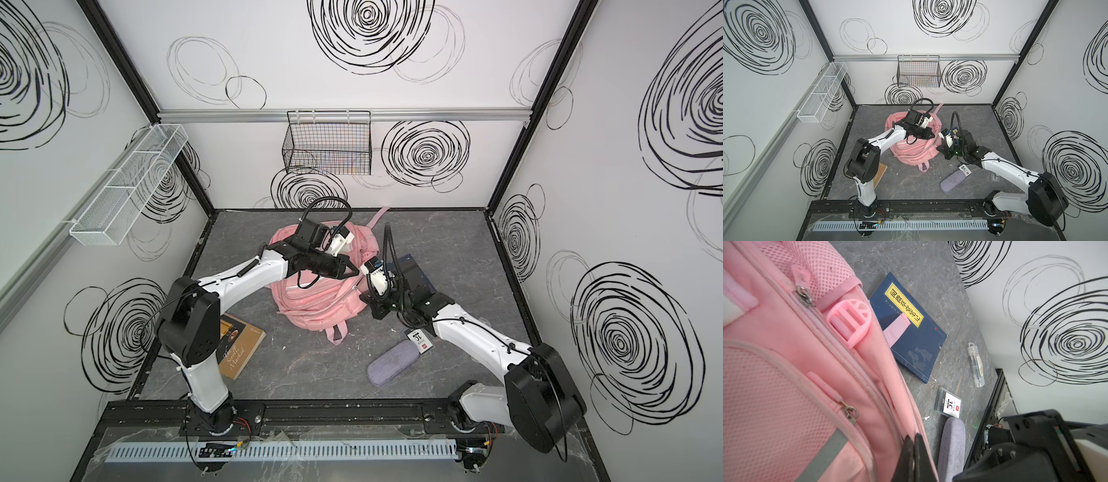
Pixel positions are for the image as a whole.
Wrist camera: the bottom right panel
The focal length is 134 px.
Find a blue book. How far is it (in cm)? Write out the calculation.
Position in the image: (910, 345)
Edges: (873, 293), (934, 363)
Apparent size = √((934 - 873)² + (363 - 293)²) = 93 px
Actual size ≈ 18.4 cm
Depth = focal length × actual size / apparent size = 134 × 18.4 / 93 = 26.5 cm
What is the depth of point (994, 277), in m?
0.475
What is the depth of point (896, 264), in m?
0.299
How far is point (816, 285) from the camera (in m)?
0.125
